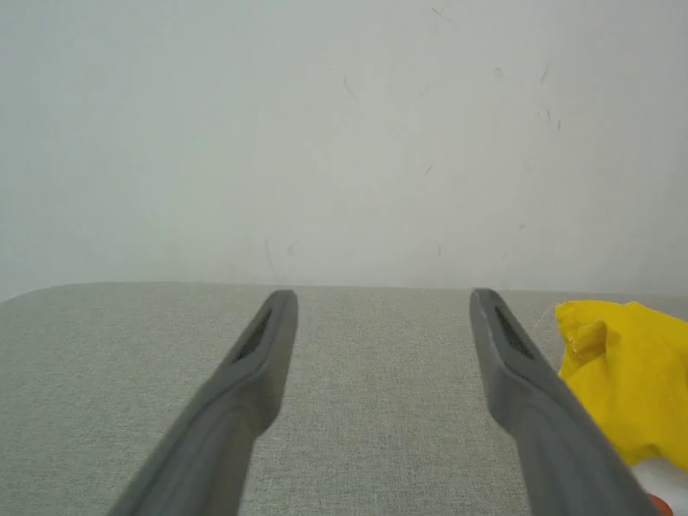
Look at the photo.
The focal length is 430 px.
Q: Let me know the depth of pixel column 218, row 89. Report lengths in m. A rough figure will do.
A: Looks like 0.58 meters.
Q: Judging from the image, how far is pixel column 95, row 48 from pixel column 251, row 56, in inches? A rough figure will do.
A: Around 8 inches.
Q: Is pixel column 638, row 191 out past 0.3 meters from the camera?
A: yes
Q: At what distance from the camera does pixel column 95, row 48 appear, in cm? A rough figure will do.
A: 57 centimeters, roughly.
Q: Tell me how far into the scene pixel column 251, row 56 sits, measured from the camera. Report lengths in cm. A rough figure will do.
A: 56 centimeters from the camera.
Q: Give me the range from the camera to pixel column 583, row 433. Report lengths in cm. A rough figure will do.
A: 6 centimeters.
